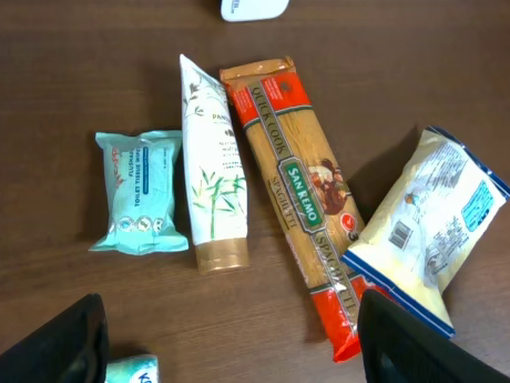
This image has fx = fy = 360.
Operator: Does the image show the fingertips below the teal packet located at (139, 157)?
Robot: yes
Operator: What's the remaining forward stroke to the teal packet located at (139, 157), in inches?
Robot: 9.5 inches
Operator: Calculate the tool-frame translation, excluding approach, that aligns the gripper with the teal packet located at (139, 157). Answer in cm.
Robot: 8.9 centimetres left, 5.3 centimetres down
